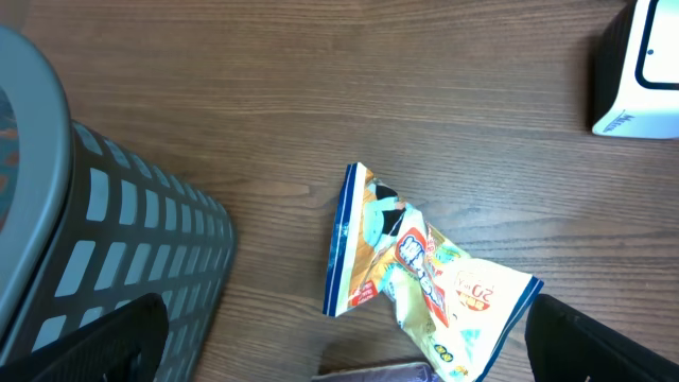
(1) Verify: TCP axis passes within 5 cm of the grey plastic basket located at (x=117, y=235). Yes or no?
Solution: No
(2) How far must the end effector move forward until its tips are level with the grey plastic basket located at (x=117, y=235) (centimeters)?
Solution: That'd be 8 cm.
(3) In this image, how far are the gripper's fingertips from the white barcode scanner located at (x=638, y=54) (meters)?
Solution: Roughly 0.36 m.
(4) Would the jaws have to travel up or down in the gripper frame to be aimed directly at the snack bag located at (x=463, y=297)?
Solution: In the end effector's frame, the vertical direction toward the snack bag located at (x=463, y=297) is down.
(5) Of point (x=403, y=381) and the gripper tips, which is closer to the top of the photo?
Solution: The gripper tips are nearer the top of the photo than point (x=403, y=381).
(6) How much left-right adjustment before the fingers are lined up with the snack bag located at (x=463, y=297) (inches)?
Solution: Roughly 4 in right for the snack bag located at (x=463, y=297).
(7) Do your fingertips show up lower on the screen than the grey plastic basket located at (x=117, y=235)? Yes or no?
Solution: Yes.
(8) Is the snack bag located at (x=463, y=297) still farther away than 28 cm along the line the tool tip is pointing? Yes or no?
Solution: No
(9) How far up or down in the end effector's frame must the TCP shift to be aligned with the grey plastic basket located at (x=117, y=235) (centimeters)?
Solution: The up/down offset of the grey plastic basket located at (x=117, y=235) from the tool axis, in the gripper's own frame, is 3 cm down.
